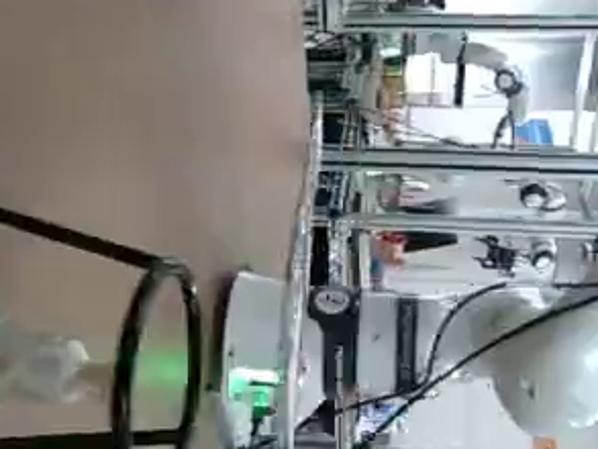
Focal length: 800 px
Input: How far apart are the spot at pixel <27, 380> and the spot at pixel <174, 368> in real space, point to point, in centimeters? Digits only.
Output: 45.3
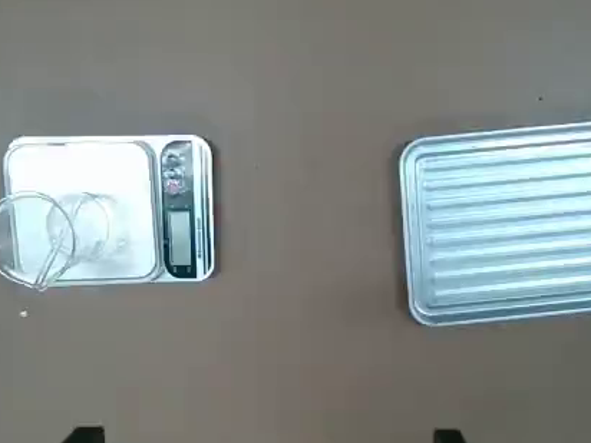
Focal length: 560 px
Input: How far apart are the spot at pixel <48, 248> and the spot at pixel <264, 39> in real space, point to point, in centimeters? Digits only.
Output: 29.6
